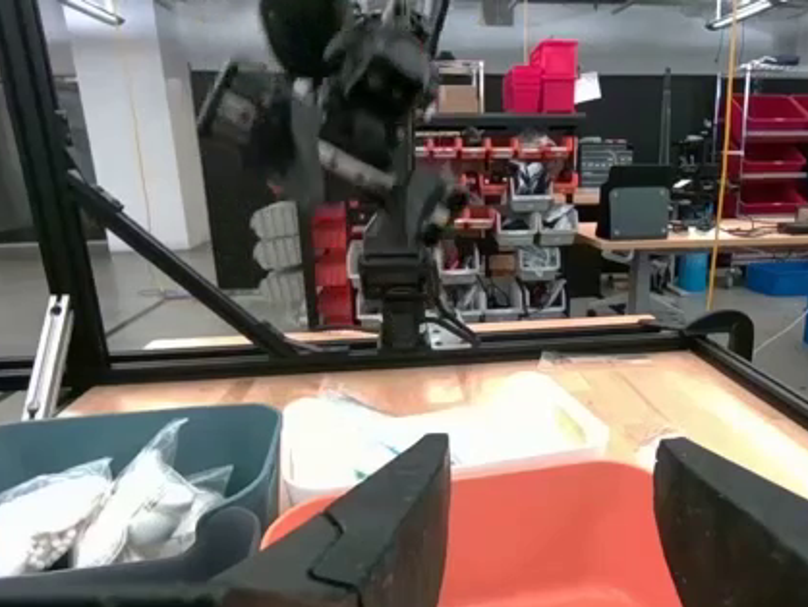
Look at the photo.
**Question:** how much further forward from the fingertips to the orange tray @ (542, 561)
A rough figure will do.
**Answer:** 8 in

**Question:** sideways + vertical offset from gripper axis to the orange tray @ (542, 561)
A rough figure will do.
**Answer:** 1 in right, then 8 in down

